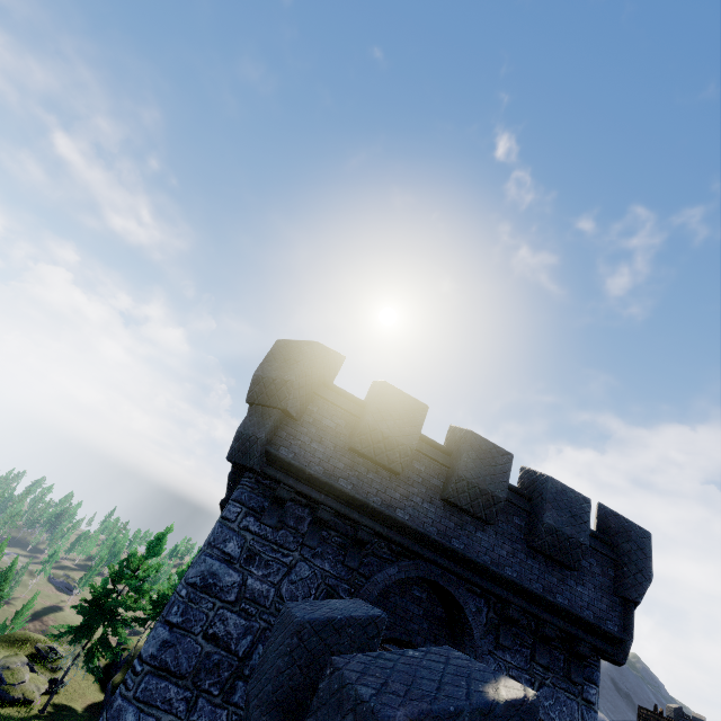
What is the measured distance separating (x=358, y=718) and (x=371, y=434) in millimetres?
5725

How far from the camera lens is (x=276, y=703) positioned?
4.51 m

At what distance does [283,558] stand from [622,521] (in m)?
9.20

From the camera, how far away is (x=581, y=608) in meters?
8.68

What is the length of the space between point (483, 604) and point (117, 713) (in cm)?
732

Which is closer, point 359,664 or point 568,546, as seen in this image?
point 359,664

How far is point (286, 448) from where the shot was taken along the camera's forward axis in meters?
7.92

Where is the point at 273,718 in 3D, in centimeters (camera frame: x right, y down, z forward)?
(-108, 441, 444)

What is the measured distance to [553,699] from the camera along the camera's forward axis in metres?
8.11

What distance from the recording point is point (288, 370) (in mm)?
8281

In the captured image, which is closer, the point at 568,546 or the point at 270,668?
the point at 270,668

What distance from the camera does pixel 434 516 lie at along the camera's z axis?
8398mm

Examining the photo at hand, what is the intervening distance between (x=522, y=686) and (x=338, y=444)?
5783mm

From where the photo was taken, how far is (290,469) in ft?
25.6

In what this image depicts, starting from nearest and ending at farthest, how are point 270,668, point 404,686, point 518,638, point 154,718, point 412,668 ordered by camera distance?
point 404,686, point 412,668, point 270,668, point 154,718, point 518,638

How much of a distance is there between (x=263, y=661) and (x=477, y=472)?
5646mm

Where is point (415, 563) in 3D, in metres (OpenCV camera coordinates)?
(1.25, 4.64, 8.22)

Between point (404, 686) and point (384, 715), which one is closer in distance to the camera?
point (384, 715)

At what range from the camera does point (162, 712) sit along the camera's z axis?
19.7 feet

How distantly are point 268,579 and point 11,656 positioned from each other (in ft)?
112

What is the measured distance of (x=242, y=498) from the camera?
7738 millimetres

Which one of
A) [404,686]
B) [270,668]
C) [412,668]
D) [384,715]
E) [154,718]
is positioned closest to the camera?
[384,715]

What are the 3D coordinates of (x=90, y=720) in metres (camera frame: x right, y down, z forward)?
(-18.97, 25.30, 25.34)
